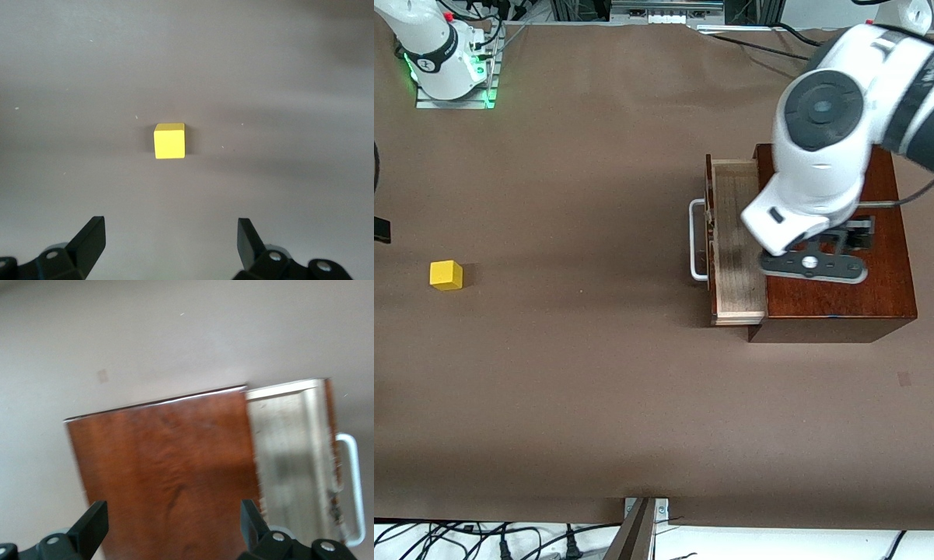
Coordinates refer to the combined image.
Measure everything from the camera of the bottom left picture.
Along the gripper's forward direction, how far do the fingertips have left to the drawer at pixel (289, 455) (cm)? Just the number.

18.1

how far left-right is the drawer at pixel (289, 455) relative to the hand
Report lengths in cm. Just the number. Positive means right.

16.4

